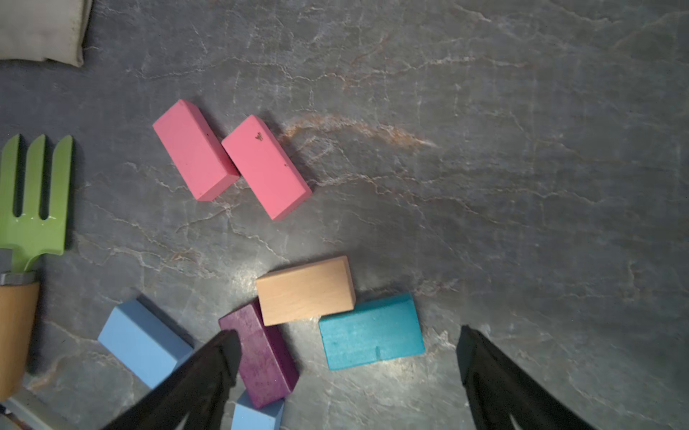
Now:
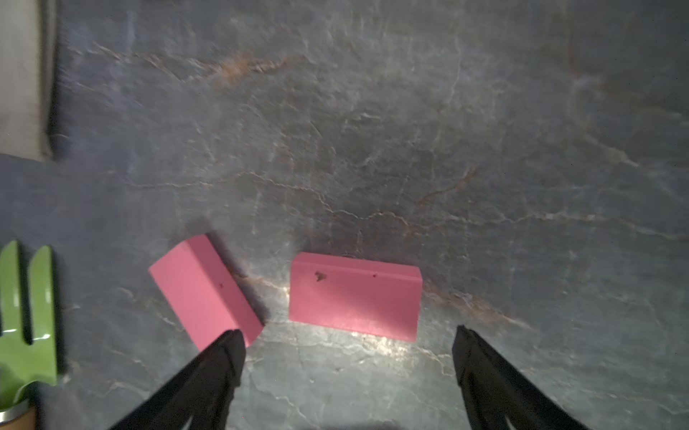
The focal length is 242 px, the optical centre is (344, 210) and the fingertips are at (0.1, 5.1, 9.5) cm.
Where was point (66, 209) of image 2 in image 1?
[89, 104]
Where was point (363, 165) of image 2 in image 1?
[312, 42]
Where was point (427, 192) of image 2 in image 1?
[357, 55]
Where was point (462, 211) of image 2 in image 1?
[381, 65]
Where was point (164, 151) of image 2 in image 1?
[170, 49]
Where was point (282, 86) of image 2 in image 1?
out of view
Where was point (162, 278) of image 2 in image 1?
[162, 131]
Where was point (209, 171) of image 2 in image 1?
[202, 60]
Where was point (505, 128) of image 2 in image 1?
[405, 6]
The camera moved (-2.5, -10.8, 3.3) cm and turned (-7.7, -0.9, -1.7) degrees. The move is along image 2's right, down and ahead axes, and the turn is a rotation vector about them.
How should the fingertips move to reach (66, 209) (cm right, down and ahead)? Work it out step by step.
Same point in image 1: (89, 104)
Lens distortion: small
Corrected for the turn = (89, 104) rotated by (7.7, 0.9, 1.7) degrees = (82, 57)
Shift in y = 57 - 209 = -152 px
Pixels from centre = 57 - 210 = -153 px
Depth = (focal length * move down - pixels from centre * move ahead) / shift = (242 * (-10.8) - (-153) * 3.3) / (-152) = (-2613.6 - (-504.9)) / (-152) = -2108.7 / (-152) = 13.9 cm
Right of the camera = (x - centre x) * depth / focal length = (66 - 344) * 13.9 / 242 = -16.0 cm
Down from the camera = (y - centre y) * depth / focal length = (209 - 210) * 13.9 / 242 = -0.1 cm
Offset = (right, down, depth) - fingertips = (-16.0, -0.1, 13.9) - (0.1, 5.1, 9.5) = (-16.1, -5.2, 4.4) cm
Is that point where the fingertips would close? no
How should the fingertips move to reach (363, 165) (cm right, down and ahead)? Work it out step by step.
Same point in image 1: (312, 42)
Lens distortion: small, but non-square pixels can throw off triangulation
Depth by eye ≈ 11.7 cm
Right of the camera ≈ 0.9 cm
Down from the camera ≈ -2.0 cm
Offset = (right, down, depth) - fingertips = (0.9, -2.0, 11.7) - (0.1, 5.1, 9.5) = (0.8, -7.1, 2.2) cm
Is that point where the fingertips would close? no
